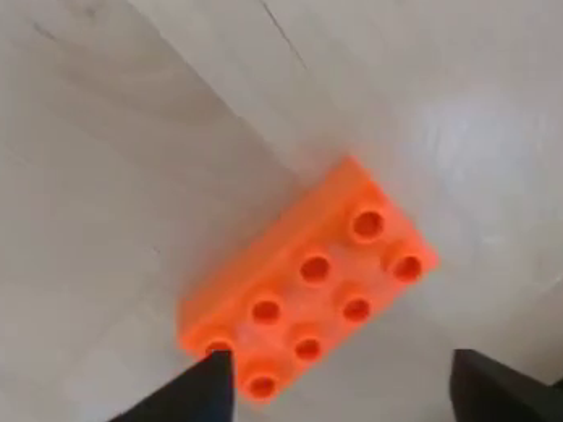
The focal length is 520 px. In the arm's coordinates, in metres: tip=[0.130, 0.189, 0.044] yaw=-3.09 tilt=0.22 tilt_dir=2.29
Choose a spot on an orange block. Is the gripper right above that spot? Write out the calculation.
Orange block: pixel (306, 299)
Where the gripper would land: (314, 284)
Gap right in the picture ~ -0.001 m
Gap up in the picture ~ -0.006 m
Picture right, in the arm's axes = (cos(yaw), sin(yaw)) = (cos(-3.09), sin(-3.09)) = (-0.999, -0.052)
Picture up, in the arm's axes = (-sin(yaw), cos(yaw)) = (0.052, -0.999)
Move = gap right * picture right + gap up * picture up = -0.001 * (-0.999, -0.052) + (-0.006) * (0.052, -0.999) = (0.001, 0.006) m
Goal = tip + move = (0.130, 0.189) + (0.001, 0.006) = (0.131, 0.195) m
Length of the move = sqrt(0.001**2 + 0.006**2) = 0.006 m
Lined up (within 0.02 m)? 0.006 < 0.02, so yes
